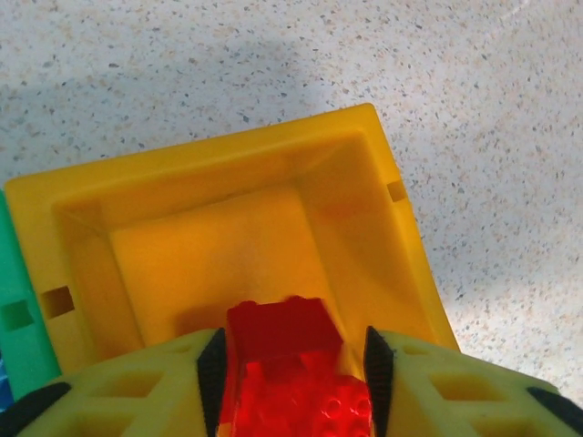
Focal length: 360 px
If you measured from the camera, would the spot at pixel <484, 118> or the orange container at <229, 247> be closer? The orange container at <229, 247>
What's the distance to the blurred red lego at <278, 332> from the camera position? ~0.121 m
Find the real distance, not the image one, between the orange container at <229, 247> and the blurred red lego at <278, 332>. ~0.072 m
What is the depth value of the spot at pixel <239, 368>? ~0.114 m
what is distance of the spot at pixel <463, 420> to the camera ~0.056 m
